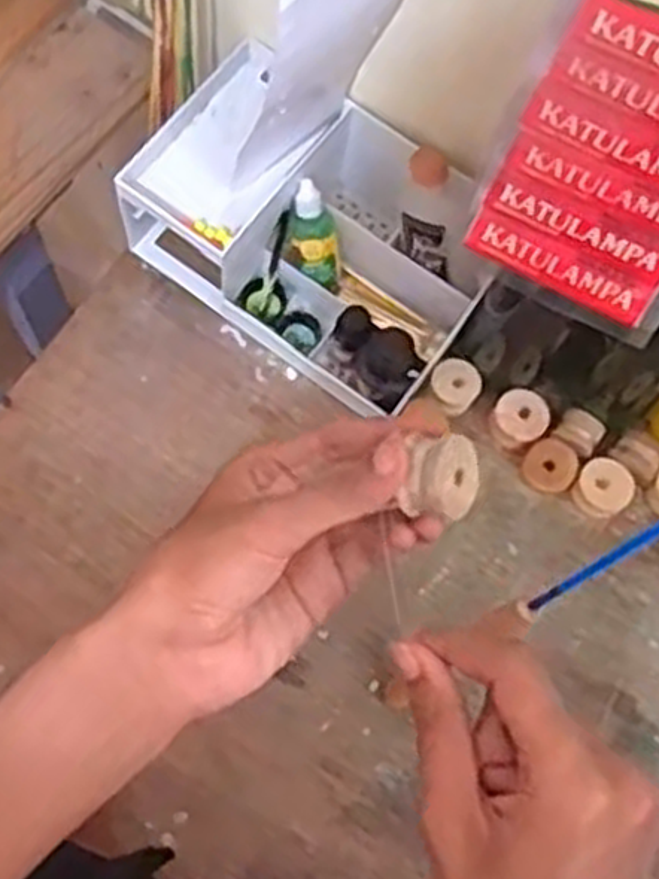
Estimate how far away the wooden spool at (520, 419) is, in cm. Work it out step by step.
Endpoints: (516, 388), (516, 450)
Real span ≈ 4.2 cm
Apparent span = 450 - 388 = 62 px
Focal length ≈ 1090 px
Depth = focal length · real span / apparent span = 1090 · 4.2 / 62 = 73.8 cm
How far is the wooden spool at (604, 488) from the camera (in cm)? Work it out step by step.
Endpoints: (572, 488), (637, 488)
Real span ≈ 4.2 cm
Apparent span = 637 - 572 = 65 px
Depth = focal length · real span / apparent span = 1090 · 4.2 / 65 = 70.4 cm
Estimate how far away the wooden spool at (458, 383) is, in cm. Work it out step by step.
Endpoints: (436, 364), (472, 405)
Real span ≈ 3.6 cm
Apparent span = √((472 - 436)² + (405 - 364)²) = 55 px
Depth = focal length · real span / apparent span = 1090 · 3.6 / 55 = 71.3 cm
